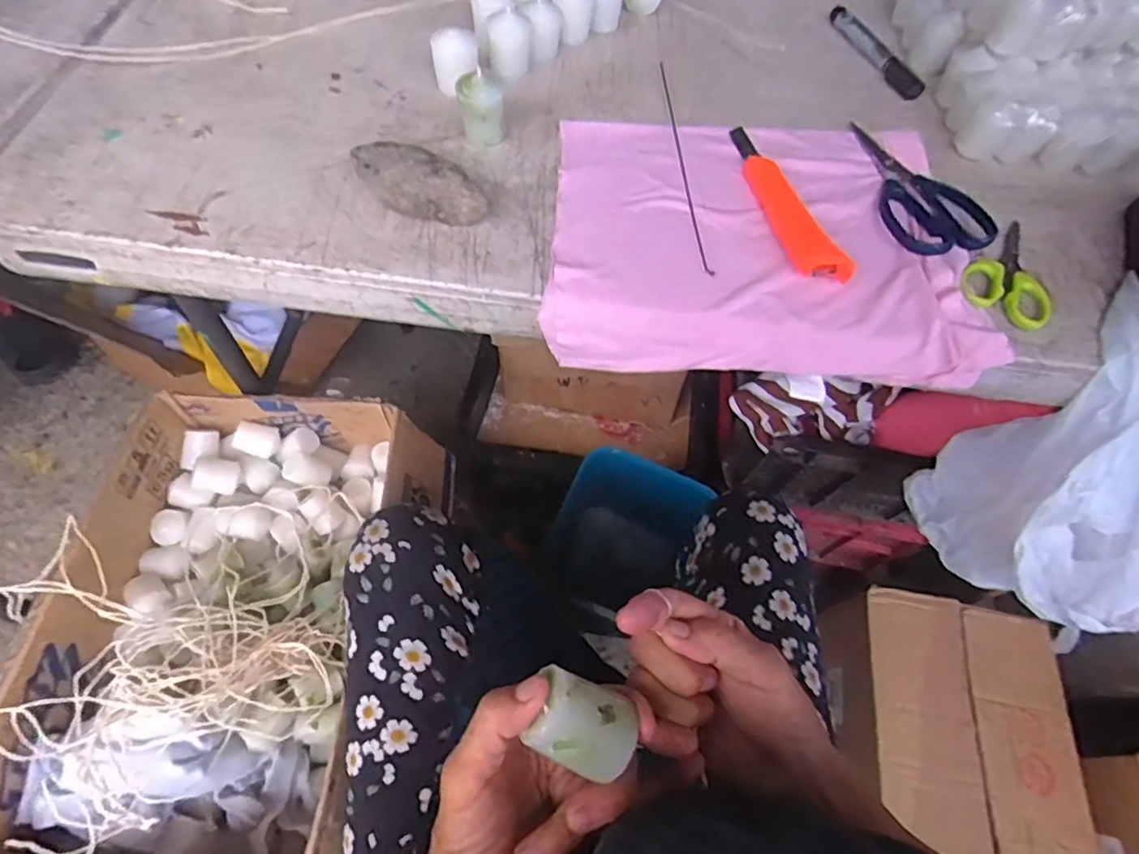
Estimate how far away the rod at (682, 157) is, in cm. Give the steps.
Opposite edges: (658, 65), (710, 277)
Actual size across the line of sight ≈ 18.4 cm
Size in pixels = √((710 − 658)² + (277 − 65)²) = 218 px
Focal length ≈ 600 px
Distance = focal length × actual size / size in pixels = 600 × 18.4 / 218 = 50.6 cm
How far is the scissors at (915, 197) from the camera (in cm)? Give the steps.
Opposite edges: (855, 137), (998, 228)
Actual size across the line of sight ≈ 14.0 cm
Size in pixels = √((998 − 855)² + (228 − 137)²) = 169 px
Distance = focal length × actual size / size in pixels = 600 × 14.0 / 169 = 49.7 cm
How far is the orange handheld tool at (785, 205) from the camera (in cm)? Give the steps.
Opposite edges: (729, 131), (848, 281)
Actual size across the line of sight ≈ 15.0 cm
Size in pixels = √((848 − 729)² + (281 − 131)²) = 191 px
Distance = focal length × actual size / size in pixels = 600 × 15.0 / 191 = 47.1 cm
